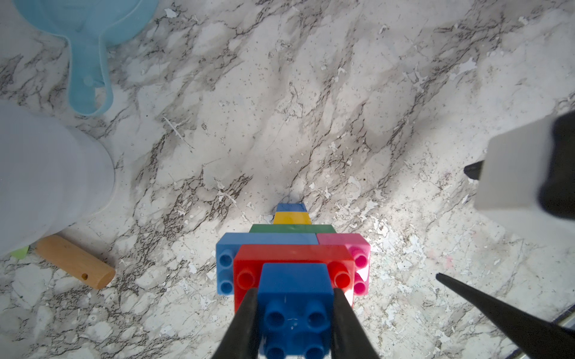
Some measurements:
The lateral move that lines the hand up with the wooden handle at (76, 263) is 9.0 inches left.
In the wrist camera image, the vertical offset of the pale-blue dish at (84, 27) from the gripper's pointing line is 5.0 inches up.
The horizontal offset in the image from the tool tip to the pale-blue dish at (84, 27) is 8.1 inches left.
The dark-blue brick at (295, 314) lies roughly 1.0 inches from the fingertips.
The wooden handle at (76, 263) has a depth from the camera of 8.4 inches.
